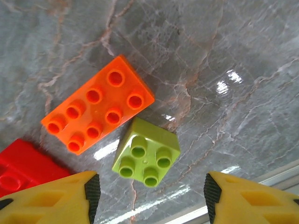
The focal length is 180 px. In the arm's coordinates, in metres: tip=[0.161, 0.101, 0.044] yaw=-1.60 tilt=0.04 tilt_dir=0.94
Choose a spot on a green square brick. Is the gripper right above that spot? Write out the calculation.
Green square brick: at (146, 152)
Spot straight below the gripper: (152, 159)
Gap right in the picture ≈ -0.004 m
Gap up in the picture ≈ 0.009 m
Picture right, in the arm's axes = (cos(yaw), sin(yaw)) = (cos(-1.60), sin(-1.60)) = (-0.029, -1.000)
Picture up, in the arm's axes = (-sin(yaw), cos(yaw)) = (1.000, -0.029)
Move = gap right * picture right + gap up * picture up = -0.004 * (-0.029, -1.000) + 0.009 * (1.000, -0.029) = (0.009, 0.004) m
Target = tip + move = (0.161, 0.101) + (0.009, 0.004) = (0.170, 0.105) m
Length of the move = sqrt(0.009^2 + 0.004^2) = 0.010 m
Lined up (within 0.02 m)? 0.010 < 0.02, so yes
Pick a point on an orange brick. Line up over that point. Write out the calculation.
Orange brick: at (98, 110)
Spot straight below the gripper: (152, 159)
Gap right in the picture ≈ -0.032 m
Gap up in the picture ≈ 0.028 m
Picture right, in the arm's axes = (cos(yaw), sin(yaw)) = (cos(-1.60), sin(-1.60)) = (-0.029, -1.000)
Picture up, in the arm's axes = (-sin(yaw), cos(yaw)) = (1.000, -0.029)
Move = gap right * picture right + gap up * picture up = -0.032 * (-0.029, -1.000) + 0.028 * (1.000, -0.029) = (0.029, 0.031) m
Target = tip + move = (0.161, 0.101) + (0.029, 0.031) = (0.190, 0.132) m
Length of the move = sqrt(0.029^2 + 0.031^2) = 0.042 m
Already lined up (within 0.02 m)? 0.042 >= 0.02, so no
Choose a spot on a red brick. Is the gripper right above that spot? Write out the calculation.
Red brick: at (19, 168)
Spot straight below the gripper: (152, 159)
Gap right in the picture ≈ -0.079 m
Gap up in the picture ≈ -0.003 m
Picture right, in the arm's axes = (cos(yaw), sin(yaw)) = (cos(-1.60), sin(-1.60)) = (-0.029, -1.000)
Picture up, in the arm's axes = (-sin(yaw), cos(yaw)) = (1.000, -0.029)
Move = gap right * picture right + gap up * picture up = -0.079 * (-0.029, -1.000) + (-0.003) * (1.000, -0.029) = (-0.001, 0.079) m
Target = tip + move = (0.161, 0.101) + (-0.001, 0.079) = (0.160, 0.180) m
Length of the move = sqrt((-0.001)^2 + 0.079^2) = 0.079 m
Lined up (within 0.02 m)? 0.079 >= 0.02, so no
